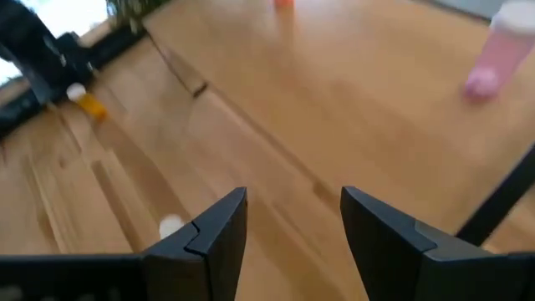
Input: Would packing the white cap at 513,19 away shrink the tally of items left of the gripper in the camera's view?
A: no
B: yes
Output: A: no
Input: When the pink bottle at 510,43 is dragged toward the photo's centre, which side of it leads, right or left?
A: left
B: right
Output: A: left
